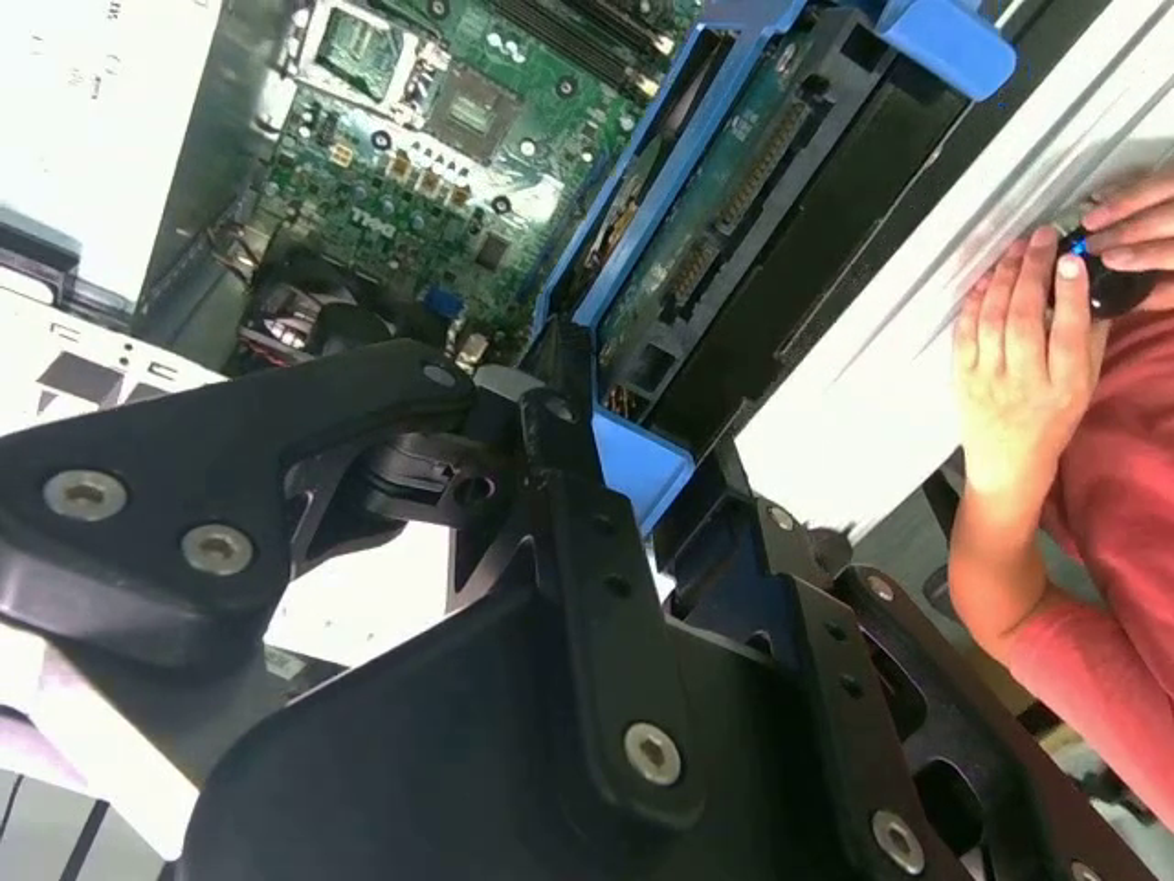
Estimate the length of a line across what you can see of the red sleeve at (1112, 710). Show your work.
True size ≈ 7.9 cm
Opposite edges: (1086, 738), (1151, 672)
Size in pixels = √((1151 − 1086)² + (738 − 672)²) = 93 px
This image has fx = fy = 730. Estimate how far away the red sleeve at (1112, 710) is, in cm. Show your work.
Depth = focal length × true size ÷ size in pixels = 730 × 7.9 ÷ 93 = 62.0 cm
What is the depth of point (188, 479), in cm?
7.2
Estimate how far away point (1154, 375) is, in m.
0.666
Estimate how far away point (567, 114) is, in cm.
40.1
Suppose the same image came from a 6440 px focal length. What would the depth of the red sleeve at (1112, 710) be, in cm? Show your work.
Depth = focal length × true size ÷ size in pixels = 6440 × 7.9 ÷ 93 = 547.1 cm
